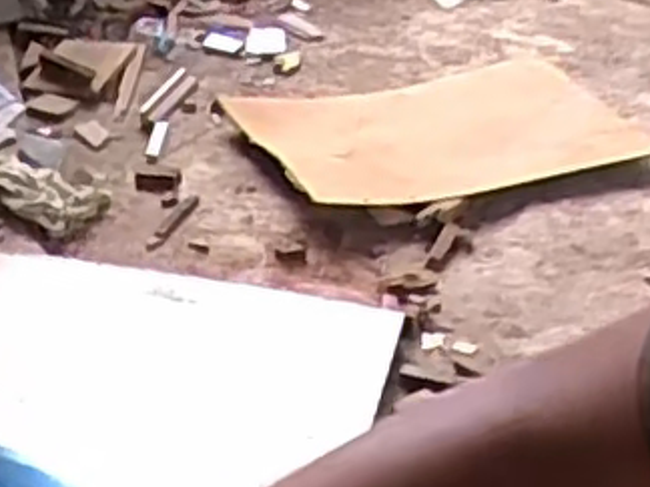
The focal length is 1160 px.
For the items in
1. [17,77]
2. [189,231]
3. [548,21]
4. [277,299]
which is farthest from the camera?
[548,21]

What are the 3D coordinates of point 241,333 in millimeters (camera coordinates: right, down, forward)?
(-96, 104, 1341)

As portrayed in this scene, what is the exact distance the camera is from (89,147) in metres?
1.720

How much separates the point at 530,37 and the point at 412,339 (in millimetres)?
901

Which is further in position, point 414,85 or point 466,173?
point 414,85

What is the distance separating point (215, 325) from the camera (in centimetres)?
134.6

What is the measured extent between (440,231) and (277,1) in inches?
31.98

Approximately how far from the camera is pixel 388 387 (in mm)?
1303

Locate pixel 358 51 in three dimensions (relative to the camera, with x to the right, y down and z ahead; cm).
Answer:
(5.6, -33.2, 200.2)

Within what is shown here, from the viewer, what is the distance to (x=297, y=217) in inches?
60.30

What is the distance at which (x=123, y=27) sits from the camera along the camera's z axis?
6.780ft

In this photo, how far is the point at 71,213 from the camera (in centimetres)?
152.8

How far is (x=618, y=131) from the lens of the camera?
1731 millimetres

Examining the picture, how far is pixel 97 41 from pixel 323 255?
0.754 m

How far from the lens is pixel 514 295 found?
4.685 feet

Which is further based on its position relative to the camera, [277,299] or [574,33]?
[574,33]

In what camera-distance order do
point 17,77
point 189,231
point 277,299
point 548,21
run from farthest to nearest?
point 548,21 > point 17,77 > point 189,231 > point 277,299

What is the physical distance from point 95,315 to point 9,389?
0.165m

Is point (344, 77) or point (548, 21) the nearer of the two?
point (344, 77)

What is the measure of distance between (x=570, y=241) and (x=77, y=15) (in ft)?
3.399

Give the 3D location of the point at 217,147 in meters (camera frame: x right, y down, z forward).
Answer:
(-0.160, -0.143, 1.718)

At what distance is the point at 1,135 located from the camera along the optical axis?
169.0 cm

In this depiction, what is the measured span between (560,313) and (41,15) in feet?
3.775
